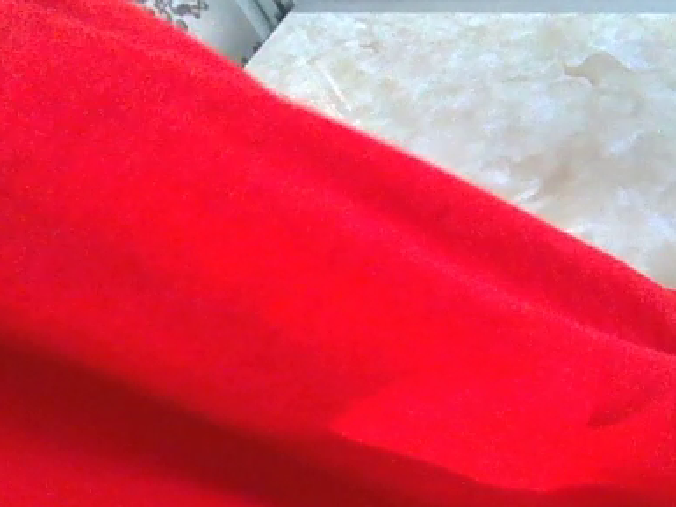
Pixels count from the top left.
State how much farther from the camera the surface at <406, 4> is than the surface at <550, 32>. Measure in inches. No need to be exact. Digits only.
5
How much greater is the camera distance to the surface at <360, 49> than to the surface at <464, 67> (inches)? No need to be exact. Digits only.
3
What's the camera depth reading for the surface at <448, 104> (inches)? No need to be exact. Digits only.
20
